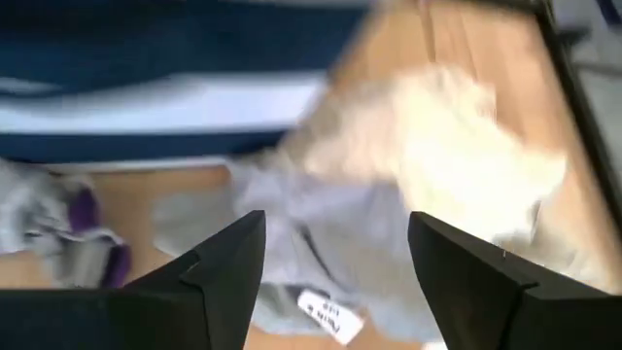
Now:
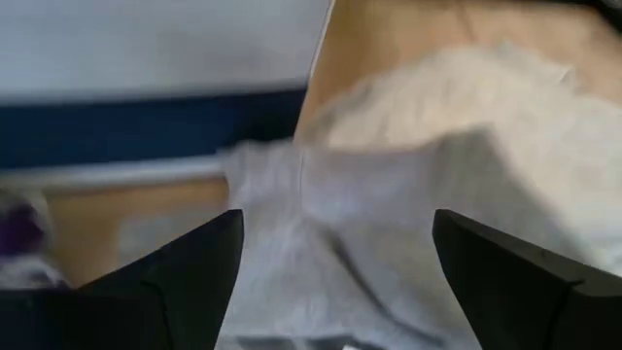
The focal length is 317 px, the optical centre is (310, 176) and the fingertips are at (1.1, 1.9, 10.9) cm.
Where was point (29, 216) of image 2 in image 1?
[89, 196]
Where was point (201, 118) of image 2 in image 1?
[213, 138]
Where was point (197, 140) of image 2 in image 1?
[206, 148]
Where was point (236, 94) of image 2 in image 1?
[240, 129]
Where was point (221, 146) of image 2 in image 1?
[224, 153]
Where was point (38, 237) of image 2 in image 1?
[98, 212]
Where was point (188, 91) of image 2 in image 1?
[207, 128]
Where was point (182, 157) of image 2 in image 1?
[193, 155]
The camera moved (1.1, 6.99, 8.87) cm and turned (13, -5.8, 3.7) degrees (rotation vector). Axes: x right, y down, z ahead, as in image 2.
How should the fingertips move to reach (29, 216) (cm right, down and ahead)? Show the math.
Match in image 1: (89, 196)
Lens distortion: small
Corrected for the turn = (89, 196) rotated by (-13, 5.8, -3.7) degrees = (129, 280)
Parallax in x = 129 - 29 = 100 px
Pixels from centre = 129 - 310 = -181 px
Depth = (focal length * move right - pixels from centre * move ahead) / parallax = (317 * 1.1 - (-181) * 8.87) / 100 = (348.7 - (-1605.47)) / 100 = 1954.17 / 100 = 19.5 cm
Right of the camera ≈ -17.5 cm
Down from the camera ≈ 2.5 cm
Offset = (right, down, depth) - fingertips = (-17.5, 2.5, 19.5) - (1.1, 1.9, 10.9) = (-18.6, 0.6, 8.6) cm
Between the fingers? no
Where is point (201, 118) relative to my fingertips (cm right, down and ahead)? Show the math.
Match in image 1: (213, 138)
Lens distortion: small
Corrected for the turn = (213, 138) rotated by (-13, 5.8, -3.7) degrees = (247, 215)
Parallax in y = 215 - 118 = 97 px
Pixels from centre = 215 - 176 = 39 px
Depth = (focal length * move down - pixels from centre * move ahead) / parallax = (317 * 6.99 - 39 * 8.87) / 97 = (2215.83 - 345.93) / 97 = 1869.9 / 97 = 19.3 cm
Right of the camera = (x - centre x) * depth / focal length = (201 - 310) * 19.3 / 317 = -6.6 cm
Down from the camera = (y - centre y) * depth / focal length = (118 - 176) * 19.3 / 317 = -3.5 cm
Offset = (right, down, depth) - fingertips = (-6.6, -3.5, 19.3) - (1.1, 1.9, 10.9) = (-7.7, -5.4, 8.4) cm
Between the fingers? no
